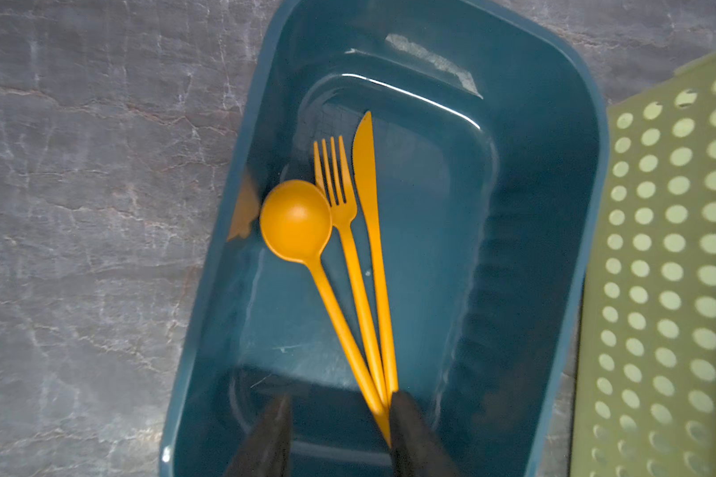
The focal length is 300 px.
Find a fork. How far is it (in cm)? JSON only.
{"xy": [339, 193], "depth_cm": 18.3}
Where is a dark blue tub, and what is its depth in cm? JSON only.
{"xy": [481, 96], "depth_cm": 17.2}
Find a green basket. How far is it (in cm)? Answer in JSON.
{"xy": [664, 410], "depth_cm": 16.4}
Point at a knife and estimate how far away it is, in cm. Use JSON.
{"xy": [362, 141], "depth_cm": 18.5}
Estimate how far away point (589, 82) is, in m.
0.135
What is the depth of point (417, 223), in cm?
19.3
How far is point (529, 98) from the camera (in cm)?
15.5
